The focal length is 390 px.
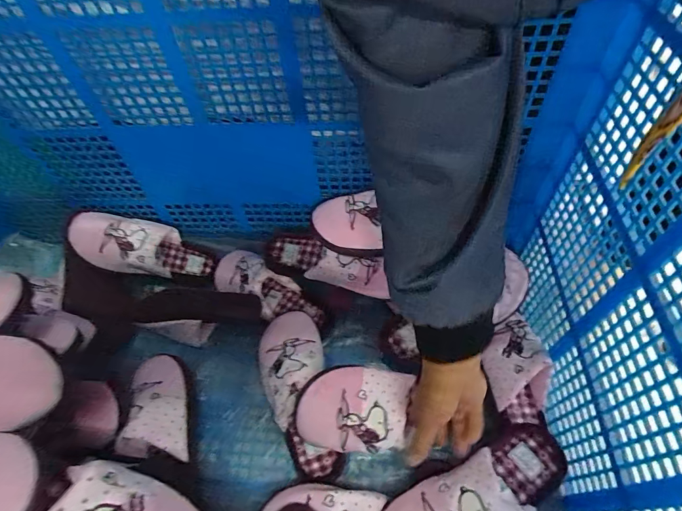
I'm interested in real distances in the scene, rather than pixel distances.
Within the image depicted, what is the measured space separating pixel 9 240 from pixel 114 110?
0.351 meters

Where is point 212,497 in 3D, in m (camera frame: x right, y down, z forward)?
(-0.172, 0.324, 0.514)

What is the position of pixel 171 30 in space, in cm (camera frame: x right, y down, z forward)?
(-19.6, -25.9, 44.4)

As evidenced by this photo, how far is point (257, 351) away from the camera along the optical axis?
614mm

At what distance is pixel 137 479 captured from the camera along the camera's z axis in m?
0.309

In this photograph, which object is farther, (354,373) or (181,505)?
(354,373)

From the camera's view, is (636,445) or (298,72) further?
(298,72)

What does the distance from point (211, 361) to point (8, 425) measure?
0.947 ft

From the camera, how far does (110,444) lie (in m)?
0.495

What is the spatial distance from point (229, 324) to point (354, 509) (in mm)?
315

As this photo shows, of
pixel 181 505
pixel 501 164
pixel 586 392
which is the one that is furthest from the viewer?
pixel 586 392

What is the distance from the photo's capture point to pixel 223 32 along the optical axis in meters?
0.440

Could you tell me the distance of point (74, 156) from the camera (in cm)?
58.6

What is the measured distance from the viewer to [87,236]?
0.605m

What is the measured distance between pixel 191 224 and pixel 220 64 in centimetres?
31.2

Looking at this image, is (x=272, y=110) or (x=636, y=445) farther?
(x=272, y=110)

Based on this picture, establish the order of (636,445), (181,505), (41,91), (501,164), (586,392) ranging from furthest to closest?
(41,91)
(586,392)
(636,445)
(181,505)
(501,164)

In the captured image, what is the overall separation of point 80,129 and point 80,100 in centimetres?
4.9

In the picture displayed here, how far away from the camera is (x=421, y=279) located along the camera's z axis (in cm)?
33.5

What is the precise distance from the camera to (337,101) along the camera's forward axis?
49.0 centimetres

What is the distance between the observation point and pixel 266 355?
1.880 feet

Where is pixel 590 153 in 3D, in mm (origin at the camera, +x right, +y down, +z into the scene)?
(290, -119, 450)

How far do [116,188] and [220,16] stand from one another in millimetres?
357
